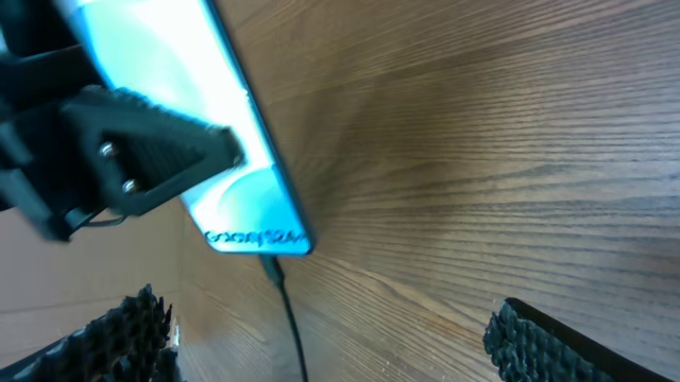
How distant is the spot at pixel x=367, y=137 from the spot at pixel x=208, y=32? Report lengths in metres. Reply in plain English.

The estimated distance from the spot at pixel x=367, y=137 to the spot at pixel x=208, y=32 is 0.263 m.

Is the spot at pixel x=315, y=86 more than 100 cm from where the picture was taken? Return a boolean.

false

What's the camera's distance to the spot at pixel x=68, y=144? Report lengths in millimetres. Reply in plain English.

Relative to the camera, the spot at pixel x=68, y=144 sits at a depth of 160 mm.

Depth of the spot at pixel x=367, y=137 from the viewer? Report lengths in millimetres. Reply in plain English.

From the viewpoint of this photo, the spot at pixel x=367, y=137 is 379 mm away.

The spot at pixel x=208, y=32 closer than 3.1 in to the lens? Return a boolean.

false

